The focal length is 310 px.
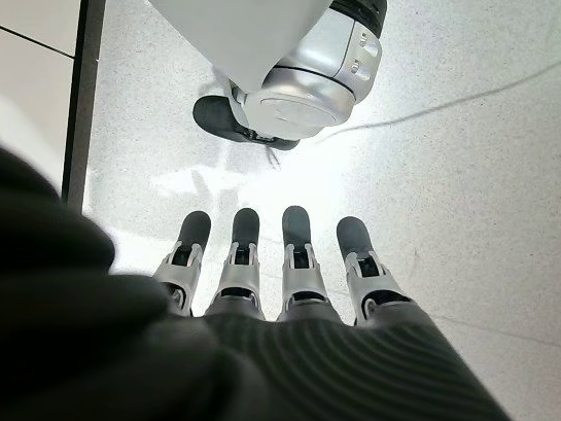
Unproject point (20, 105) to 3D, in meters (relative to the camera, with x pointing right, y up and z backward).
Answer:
(-0.320, 0.130, -0.349)

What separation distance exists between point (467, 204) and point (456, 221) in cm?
3.5

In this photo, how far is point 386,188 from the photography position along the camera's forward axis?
574mm

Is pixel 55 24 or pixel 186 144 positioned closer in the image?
pixel 55 24

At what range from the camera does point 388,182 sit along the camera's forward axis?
0.57 m

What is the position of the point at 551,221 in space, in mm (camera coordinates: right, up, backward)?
(473, -21, -587)

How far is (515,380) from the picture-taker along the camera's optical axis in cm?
64.5

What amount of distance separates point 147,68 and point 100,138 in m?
0.15

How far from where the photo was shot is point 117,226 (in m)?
0.56

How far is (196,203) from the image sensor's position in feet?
1.85

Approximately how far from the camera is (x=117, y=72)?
509 millimetres

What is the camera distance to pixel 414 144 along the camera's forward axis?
0.56 metres

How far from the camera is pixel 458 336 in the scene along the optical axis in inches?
24.63

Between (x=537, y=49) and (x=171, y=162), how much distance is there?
0.63 meters

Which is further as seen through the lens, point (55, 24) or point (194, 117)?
point (194, 117)

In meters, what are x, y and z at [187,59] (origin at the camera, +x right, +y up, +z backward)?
(-0.158, 0.257, -0.517)

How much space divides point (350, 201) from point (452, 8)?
33.6cm

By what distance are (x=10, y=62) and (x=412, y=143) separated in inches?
23.04

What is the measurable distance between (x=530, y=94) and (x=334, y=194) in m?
0.35

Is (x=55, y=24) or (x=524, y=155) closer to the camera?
(x=55, y=24)

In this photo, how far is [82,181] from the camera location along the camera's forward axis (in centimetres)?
52.0
